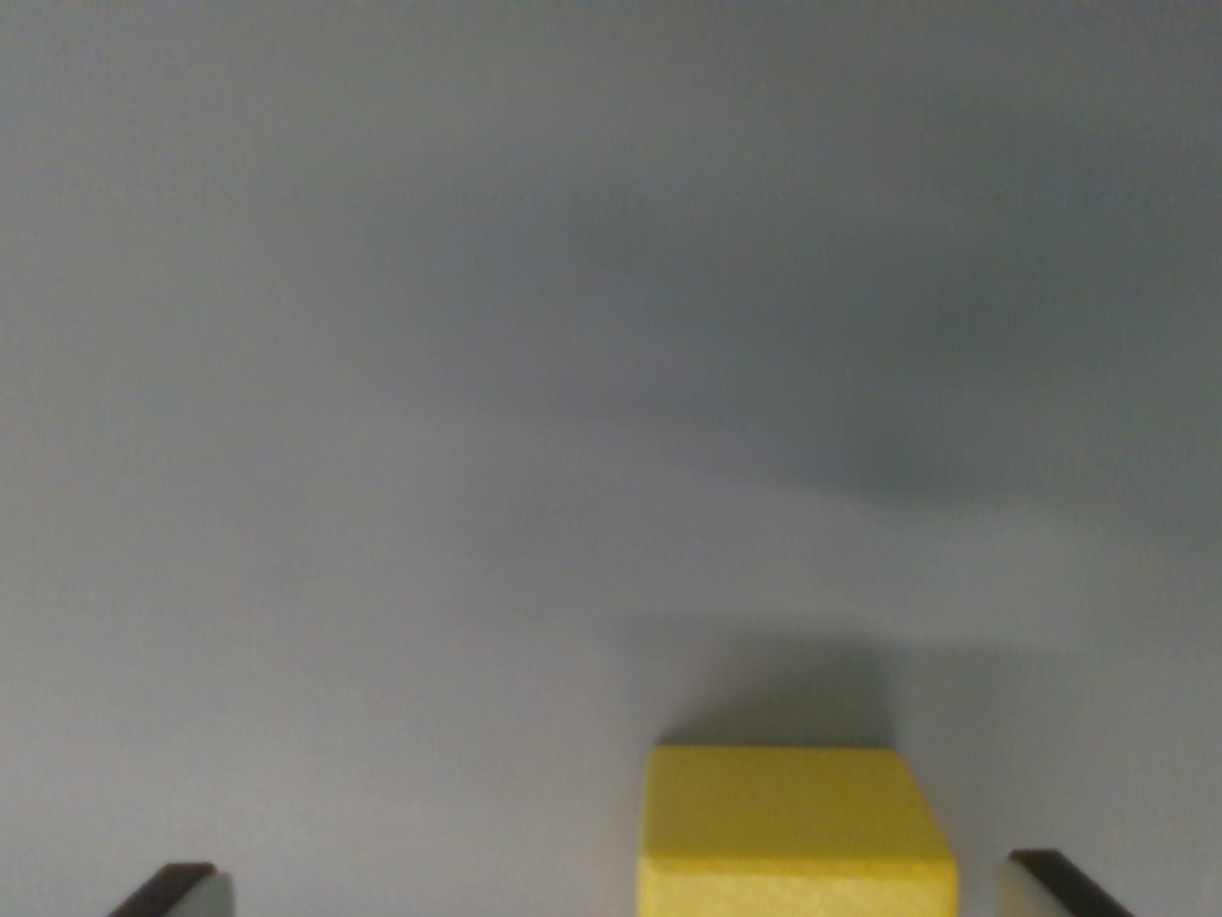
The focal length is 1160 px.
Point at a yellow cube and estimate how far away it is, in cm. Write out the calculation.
Pixel: (757, 831)
Edges: (644, 831), (938, 831)
Size in pixels = 938 - 644 = 294 px
Actual size ≈ 4.2 cm
Distance = focal length × actual size / size in pixels = 1160 × 4.2 / 294 = 16.6 cm
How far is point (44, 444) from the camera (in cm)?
20.1
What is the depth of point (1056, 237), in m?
0.191
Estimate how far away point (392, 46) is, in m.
0.191
